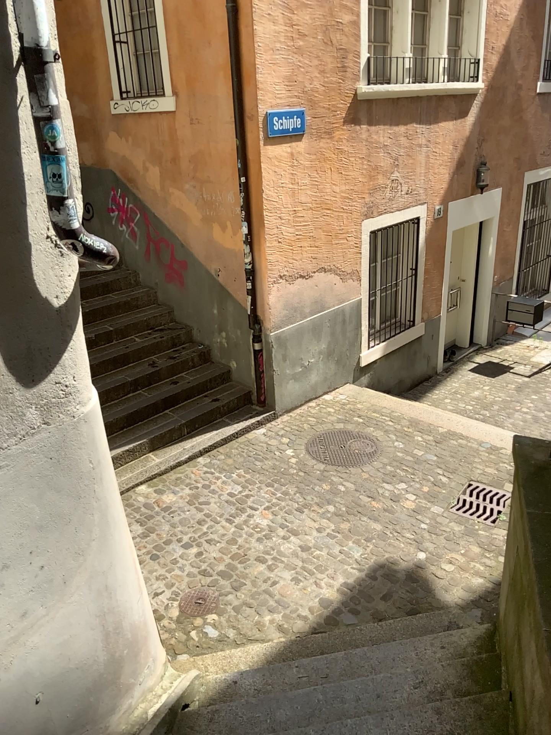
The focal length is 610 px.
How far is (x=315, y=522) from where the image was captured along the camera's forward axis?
4.86 m

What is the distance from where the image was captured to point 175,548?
450 cm

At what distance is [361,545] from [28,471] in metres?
3.17

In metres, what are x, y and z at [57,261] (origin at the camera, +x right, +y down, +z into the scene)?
(-0.64, -0.30, 1.78)

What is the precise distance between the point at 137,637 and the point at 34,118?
2.07m

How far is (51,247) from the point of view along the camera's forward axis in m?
1.75

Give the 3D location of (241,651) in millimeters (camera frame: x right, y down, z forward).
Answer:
(-201, 1614, 3434)

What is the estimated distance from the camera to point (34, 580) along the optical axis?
195cm

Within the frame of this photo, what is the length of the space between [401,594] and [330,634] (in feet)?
2.11

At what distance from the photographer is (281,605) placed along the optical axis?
388cm

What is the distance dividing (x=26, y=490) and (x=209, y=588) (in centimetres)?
246

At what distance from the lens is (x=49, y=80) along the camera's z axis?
1552 mm

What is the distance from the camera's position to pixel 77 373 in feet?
6.60

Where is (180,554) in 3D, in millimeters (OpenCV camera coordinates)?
(-696, 1371, 4426)

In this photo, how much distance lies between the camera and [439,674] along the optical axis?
2850 millimetres

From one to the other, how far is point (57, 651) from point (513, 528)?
1978 mm

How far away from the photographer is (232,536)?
15.3 ft

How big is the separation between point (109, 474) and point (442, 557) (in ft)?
9.69
